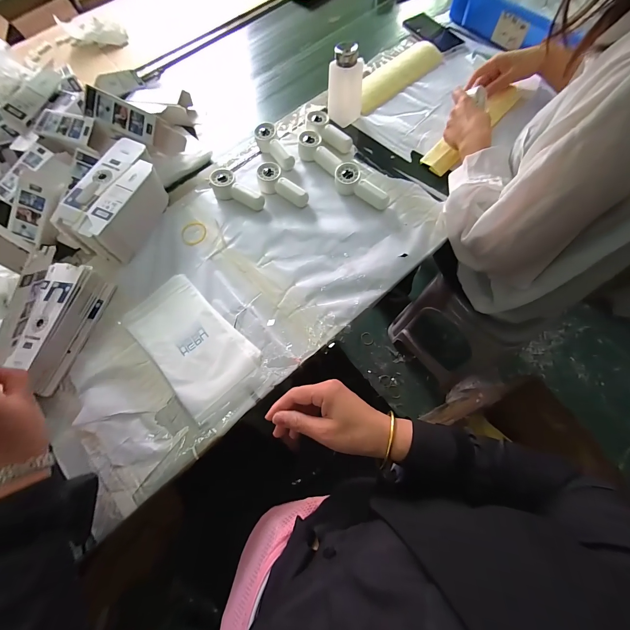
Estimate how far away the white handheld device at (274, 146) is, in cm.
58.3
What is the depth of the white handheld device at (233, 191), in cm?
54.3
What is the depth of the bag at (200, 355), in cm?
45.3
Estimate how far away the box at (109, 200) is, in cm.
51.5
